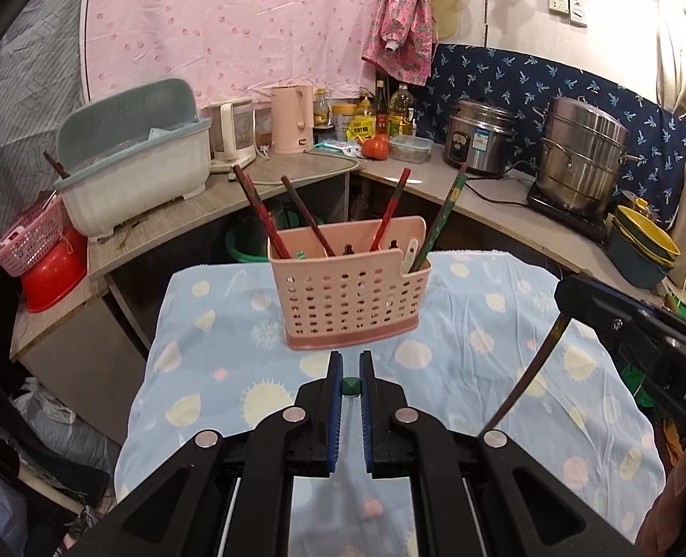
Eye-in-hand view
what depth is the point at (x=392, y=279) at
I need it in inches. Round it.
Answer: approx. 13 inches
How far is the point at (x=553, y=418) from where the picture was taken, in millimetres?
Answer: approx. 261 millimetres
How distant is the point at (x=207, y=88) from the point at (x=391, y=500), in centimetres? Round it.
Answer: approx. 105 centimetres
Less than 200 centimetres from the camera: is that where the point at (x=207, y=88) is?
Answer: yes
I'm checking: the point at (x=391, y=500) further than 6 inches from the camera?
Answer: yes
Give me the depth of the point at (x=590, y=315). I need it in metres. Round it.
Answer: approx. 0.09 metres
